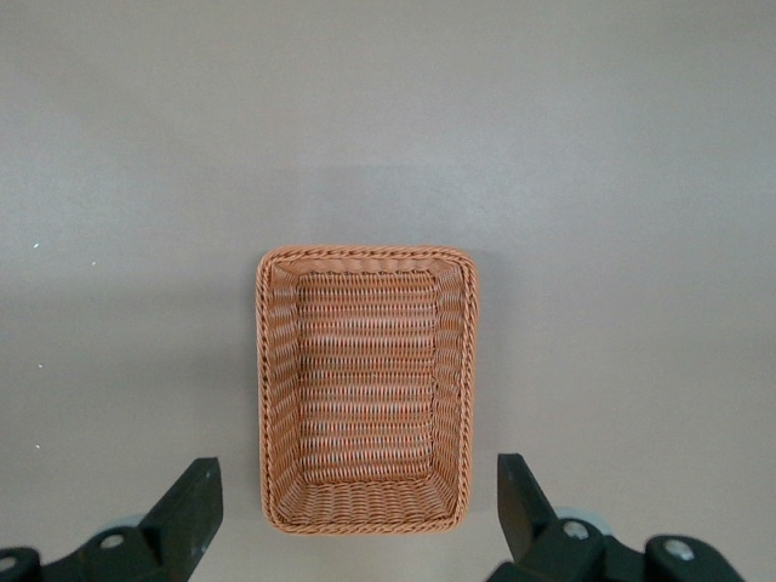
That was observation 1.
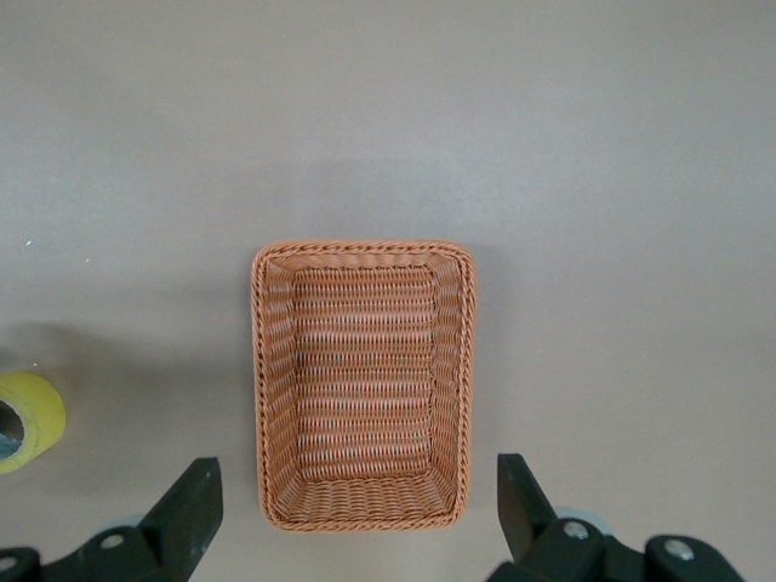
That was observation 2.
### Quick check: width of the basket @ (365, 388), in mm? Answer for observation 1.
243mm

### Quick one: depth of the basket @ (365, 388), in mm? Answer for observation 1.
586mm

